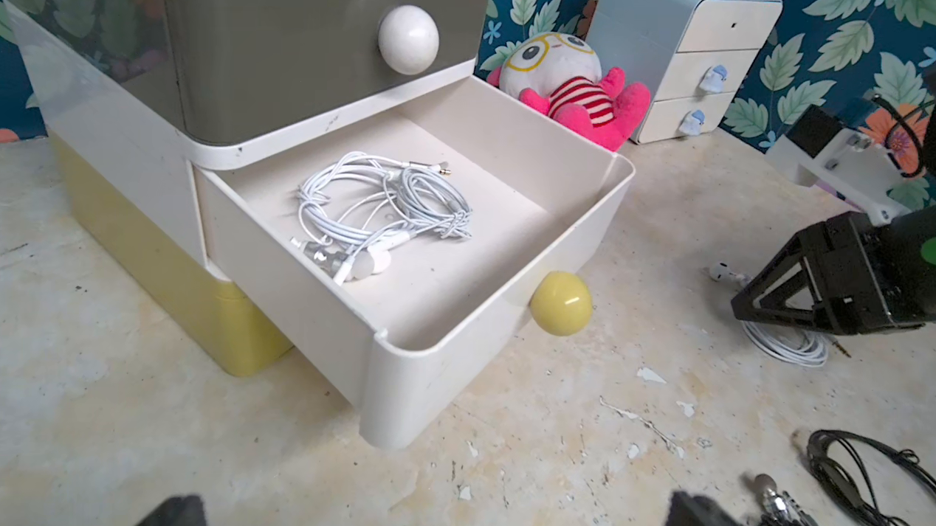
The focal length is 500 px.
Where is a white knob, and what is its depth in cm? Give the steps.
Pixel: (407, 26)
Endpoints: (378, 40), (438, 40)
Size in pixels = 438 − 378 = 60 px
Physical size ≈ 2.8 cm
Depth = focal length × physical size / size in pixels = 500 × 2.8 / 60 = 23.3 cm
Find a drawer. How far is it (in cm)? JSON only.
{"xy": [727, 23], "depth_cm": 56.2}
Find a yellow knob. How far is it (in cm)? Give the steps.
Pixel: (559, 306)
Endpoints: (545, 331), (580, 278)
Size in pixels = √((580 − 545)² + (331 − 278)²) = 64 px
Physical size ≈ 2.7 cm
Depth = focal length × physical size / size in pixels = 500 × 2.7 / 64 = 21.1 cm
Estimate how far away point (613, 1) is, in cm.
57.9
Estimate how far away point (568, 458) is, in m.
0.292
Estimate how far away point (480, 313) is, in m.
0.180
